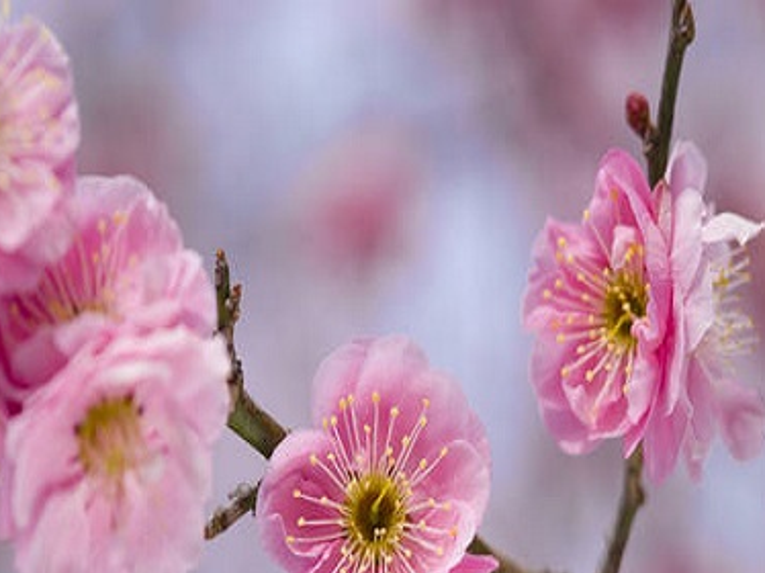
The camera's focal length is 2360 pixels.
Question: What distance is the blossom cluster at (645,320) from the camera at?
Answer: 20.5 cm

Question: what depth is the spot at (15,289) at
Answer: 18.6 cm

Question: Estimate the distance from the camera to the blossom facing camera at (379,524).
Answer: 20.9 cm

